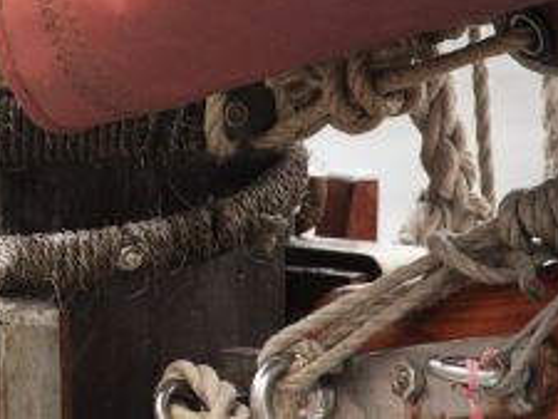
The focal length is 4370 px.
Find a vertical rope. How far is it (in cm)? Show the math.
Pixel: (482, 122)
Edge pixels: (474, 28), (494, 207)
Span in the image = √((494 − 474)² + (207 − 28)²) = 180 px
Actual span ≈ 9.0 cm
Distance from the camera = focal length × actual span ÷ span in the image = 4370 × 9.0 ÷ 180 = 218.5 cm
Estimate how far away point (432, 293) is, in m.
1.655
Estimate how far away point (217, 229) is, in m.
1.837
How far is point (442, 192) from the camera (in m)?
2.037
